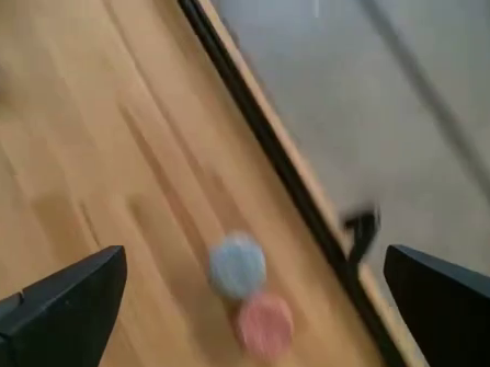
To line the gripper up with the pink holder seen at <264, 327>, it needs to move three centimetres right.
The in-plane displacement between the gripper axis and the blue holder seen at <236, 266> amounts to zero centimetres left and fifteen centimetres down.
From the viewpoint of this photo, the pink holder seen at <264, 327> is thirty-eight centimetres away.
